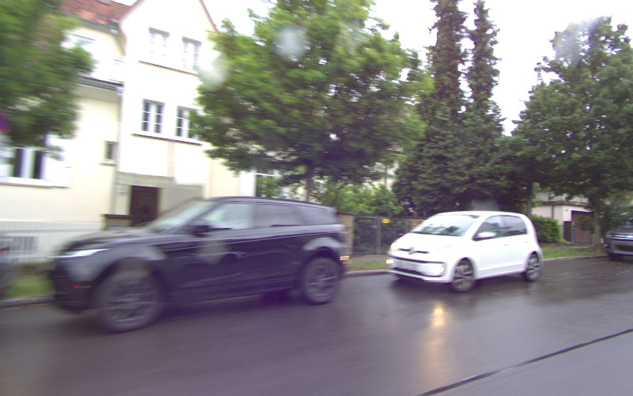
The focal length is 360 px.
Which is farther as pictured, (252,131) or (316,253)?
(252,131)

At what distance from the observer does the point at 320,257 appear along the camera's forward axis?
5.54 m

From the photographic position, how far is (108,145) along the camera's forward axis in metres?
13.7

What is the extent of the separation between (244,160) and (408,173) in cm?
1050

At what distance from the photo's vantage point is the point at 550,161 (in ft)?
46.7

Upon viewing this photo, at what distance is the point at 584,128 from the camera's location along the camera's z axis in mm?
12381

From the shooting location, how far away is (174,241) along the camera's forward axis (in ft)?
14.0

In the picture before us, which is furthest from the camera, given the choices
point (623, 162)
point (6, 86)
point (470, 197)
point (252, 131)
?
point (470, 197)

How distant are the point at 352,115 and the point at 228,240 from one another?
4.45 m

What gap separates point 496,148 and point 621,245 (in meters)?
6.73

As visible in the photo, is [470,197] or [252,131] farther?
[470,197]

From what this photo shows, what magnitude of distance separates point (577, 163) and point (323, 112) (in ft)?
36.0

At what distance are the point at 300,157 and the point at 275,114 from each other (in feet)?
6.07

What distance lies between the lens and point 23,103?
6.98 meters

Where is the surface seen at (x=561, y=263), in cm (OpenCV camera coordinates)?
(670, 171, 978)

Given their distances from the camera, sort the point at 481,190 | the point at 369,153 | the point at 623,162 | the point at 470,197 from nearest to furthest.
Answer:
1. the point at 369,153
2. the point at 623,162
3. the point at 481,190
4. the point at 470,197

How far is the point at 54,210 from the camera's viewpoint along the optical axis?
11205 millimetres

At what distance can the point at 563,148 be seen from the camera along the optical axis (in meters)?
14.0

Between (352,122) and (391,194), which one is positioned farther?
(391,194)

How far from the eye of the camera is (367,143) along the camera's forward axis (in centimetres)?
845

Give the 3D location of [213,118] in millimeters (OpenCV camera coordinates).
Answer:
(-2417, -1787, 8377)

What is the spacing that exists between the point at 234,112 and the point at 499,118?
13.2 meters

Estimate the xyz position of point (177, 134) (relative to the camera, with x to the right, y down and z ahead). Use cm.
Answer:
(-544, -237, 1393)
